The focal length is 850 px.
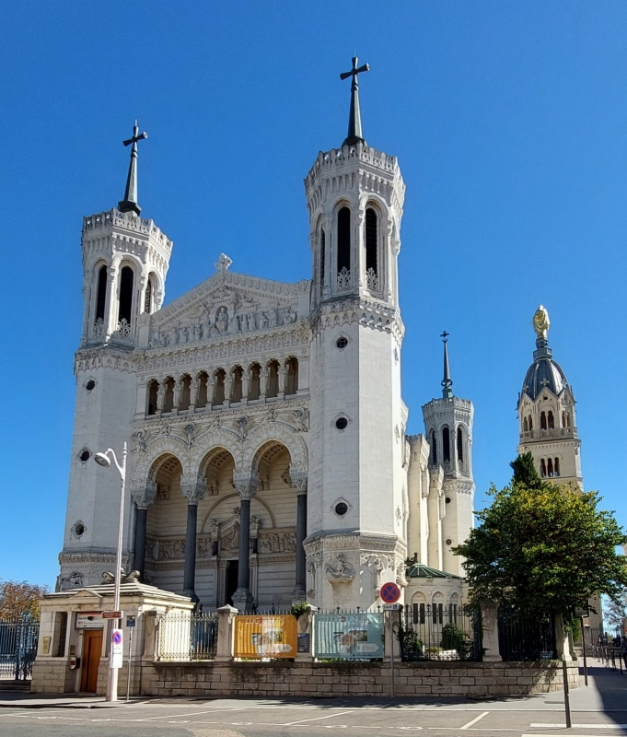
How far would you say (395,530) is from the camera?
125 feet

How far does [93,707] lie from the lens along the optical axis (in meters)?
23.8

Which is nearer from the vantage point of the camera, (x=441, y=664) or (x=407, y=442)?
(x=441, y=664)

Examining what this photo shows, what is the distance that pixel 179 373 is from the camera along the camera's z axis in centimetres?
4634

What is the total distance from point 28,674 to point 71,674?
22.4 feet

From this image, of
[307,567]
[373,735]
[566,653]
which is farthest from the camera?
[307,567]

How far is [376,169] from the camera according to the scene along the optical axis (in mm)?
43844

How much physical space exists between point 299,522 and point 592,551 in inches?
606

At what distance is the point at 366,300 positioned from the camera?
1618 inches

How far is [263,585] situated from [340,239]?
18.2m

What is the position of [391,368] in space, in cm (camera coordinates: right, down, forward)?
(376, -2, 4081)

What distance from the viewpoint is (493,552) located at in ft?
99.6

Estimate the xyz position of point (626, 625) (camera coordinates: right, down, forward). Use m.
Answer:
(20.33, 16.65, 55.16)

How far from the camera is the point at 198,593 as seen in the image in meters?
45.3

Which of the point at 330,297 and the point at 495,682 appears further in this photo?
the point at 330,297

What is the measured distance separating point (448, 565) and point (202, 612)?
1067 inches

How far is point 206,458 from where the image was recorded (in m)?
44.2

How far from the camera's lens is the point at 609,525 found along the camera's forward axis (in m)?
29.2

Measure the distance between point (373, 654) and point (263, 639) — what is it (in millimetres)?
3591

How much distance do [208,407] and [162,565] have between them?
937cm

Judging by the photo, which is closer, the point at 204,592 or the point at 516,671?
the point at 516,671

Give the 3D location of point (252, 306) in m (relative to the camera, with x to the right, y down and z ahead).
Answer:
(-3.31, -3.38, 46.25)

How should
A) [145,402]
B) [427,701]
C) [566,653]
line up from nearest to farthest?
[427,701] < [566,653] < [145,402]
